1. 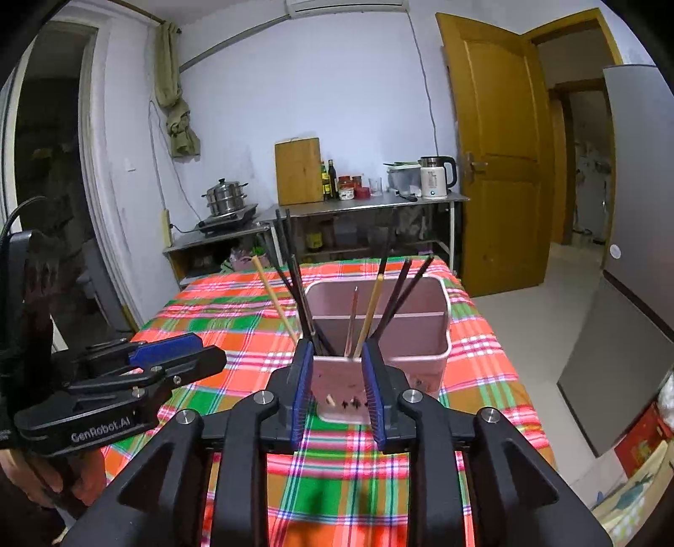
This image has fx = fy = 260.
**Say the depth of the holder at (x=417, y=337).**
As far as I can tell, the holder at (x=417, y=337) is 0.25 m from the camera.

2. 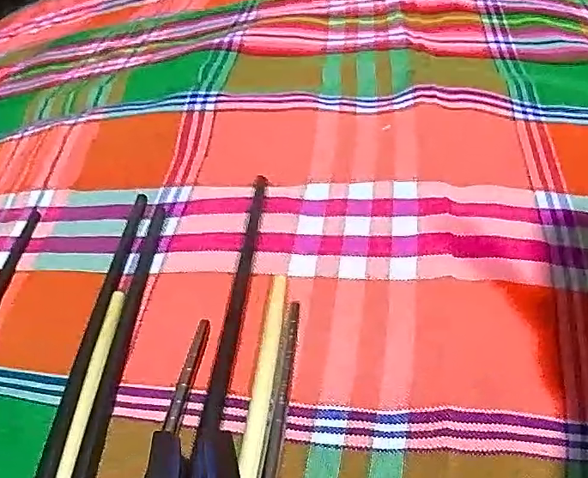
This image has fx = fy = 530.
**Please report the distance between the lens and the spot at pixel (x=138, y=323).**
From the viewpoint of this photo, the spot at pixel (x=138, y=323) is 0.16 m away.

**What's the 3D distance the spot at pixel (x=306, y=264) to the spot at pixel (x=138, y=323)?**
The actual distance between the spot at pixel (x=306, y=264) and the spot at pixel (x=138, y=323) is close to 0.05 m.

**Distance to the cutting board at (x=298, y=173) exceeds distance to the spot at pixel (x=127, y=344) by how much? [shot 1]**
Measured from the camera, the cutting board at (x=298, y=173) sits behind the spot at pixel (x=127, y=344) by 1.43 m.

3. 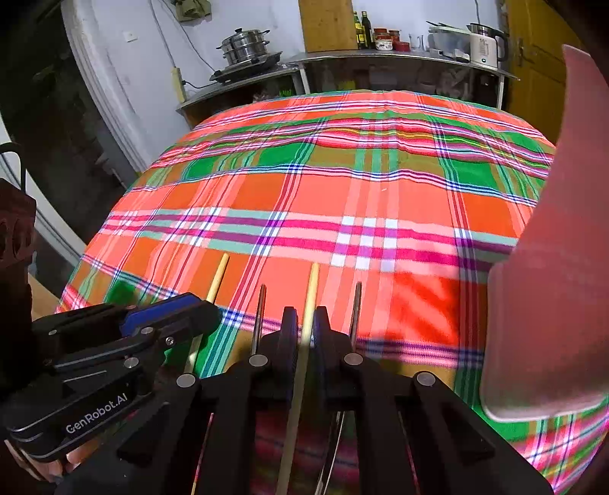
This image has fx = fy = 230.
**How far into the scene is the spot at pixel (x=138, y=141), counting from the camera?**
The spot at pixel (x=138, y=141) appears at a camera distance of 0.88 m.

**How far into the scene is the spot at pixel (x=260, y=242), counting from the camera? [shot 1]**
The estimated depth of the spot at pixel (x=260, y=242) from the camera is 1.42 m.

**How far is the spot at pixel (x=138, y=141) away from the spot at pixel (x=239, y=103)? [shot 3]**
The spot at pixel (x=138, y=141) and the spot at pixel (x=239, y=103) are 0.60 m apart.

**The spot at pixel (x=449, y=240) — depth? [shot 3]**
From where the picture was taken, the spot at pixel (x=449, y=240) is about 0.13 m away.

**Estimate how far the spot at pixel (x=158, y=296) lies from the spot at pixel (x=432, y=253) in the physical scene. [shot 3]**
The vector from the spot at pixel (x=432, y=253) to the spot at pixel (x=158, y=296) has a length of 0.20 m.

